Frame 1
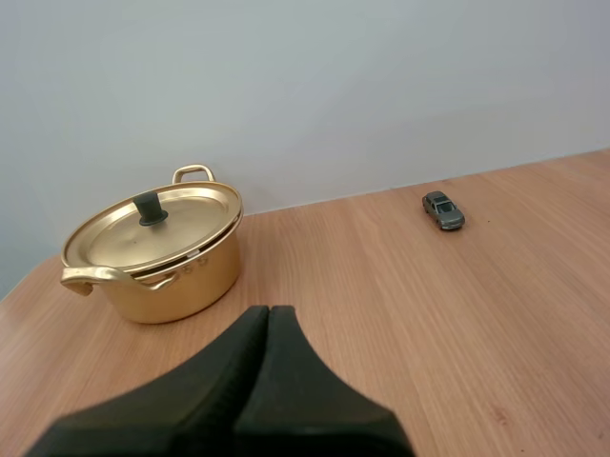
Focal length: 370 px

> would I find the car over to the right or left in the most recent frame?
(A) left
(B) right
B
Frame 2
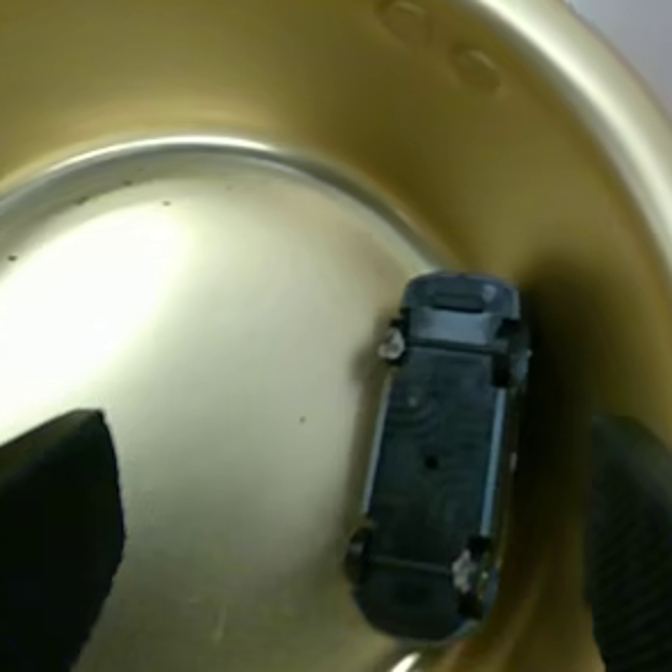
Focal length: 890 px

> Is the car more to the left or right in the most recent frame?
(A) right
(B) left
A
